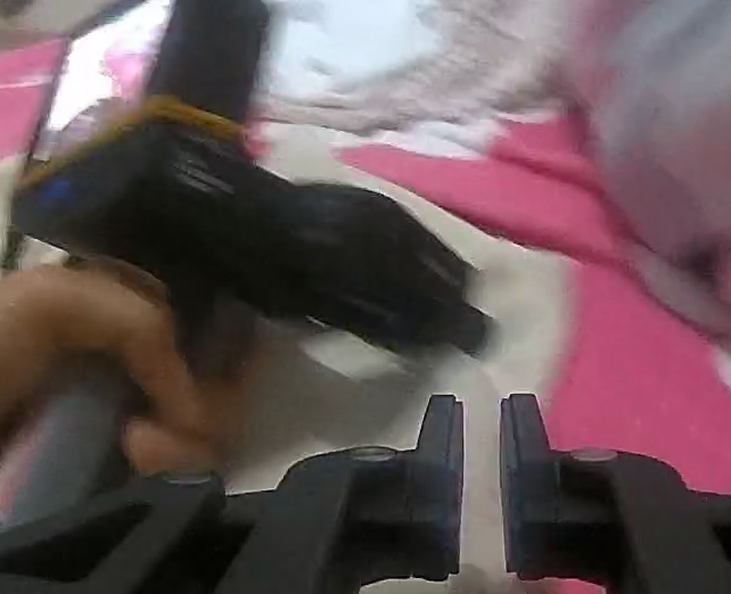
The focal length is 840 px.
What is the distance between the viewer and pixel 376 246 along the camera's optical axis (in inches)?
10.25

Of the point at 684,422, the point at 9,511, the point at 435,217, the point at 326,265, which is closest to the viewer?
the point at 9,511

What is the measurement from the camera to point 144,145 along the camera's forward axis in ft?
0.75

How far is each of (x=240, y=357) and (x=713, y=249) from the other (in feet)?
0.69

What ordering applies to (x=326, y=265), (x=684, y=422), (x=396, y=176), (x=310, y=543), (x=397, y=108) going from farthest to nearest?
(x=397, y=108), (x=396, y=176), (x=684, y=422), (x=326, y=265), (x=310, y=543)

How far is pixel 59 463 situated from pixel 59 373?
29 mm

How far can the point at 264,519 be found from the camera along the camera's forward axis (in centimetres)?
8.8

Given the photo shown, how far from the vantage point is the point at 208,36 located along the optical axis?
0.800 ft

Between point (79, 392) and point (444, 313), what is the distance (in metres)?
0.13

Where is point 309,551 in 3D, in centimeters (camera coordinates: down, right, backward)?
(2.4, -0.6, -8.0)

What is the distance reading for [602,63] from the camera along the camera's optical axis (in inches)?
16.60

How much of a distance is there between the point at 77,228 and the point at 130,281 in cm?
2.3

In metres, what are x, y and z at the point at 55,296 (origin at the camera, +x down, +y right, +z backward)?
(0.001, -0.089, -0.234)

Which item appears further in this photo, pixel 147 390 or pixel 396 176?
pixel 396 176

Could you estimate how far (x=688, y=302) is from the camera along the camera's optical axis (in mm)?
383

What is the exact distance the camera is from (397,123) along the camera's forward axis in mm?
649

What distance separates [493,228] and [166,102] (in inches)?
10.53

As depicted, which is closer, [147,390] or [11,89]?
[147,390]

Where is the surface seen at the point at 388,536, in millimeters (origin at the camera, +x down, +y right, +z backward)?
(28, 2, -97)

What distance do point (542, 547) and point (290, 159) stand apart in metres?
0.41

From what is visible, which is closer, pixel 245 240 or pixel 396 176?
pixel 245 240

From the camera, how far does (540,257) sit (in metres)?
0.40

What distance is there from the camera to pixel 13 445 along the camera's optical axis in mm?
232
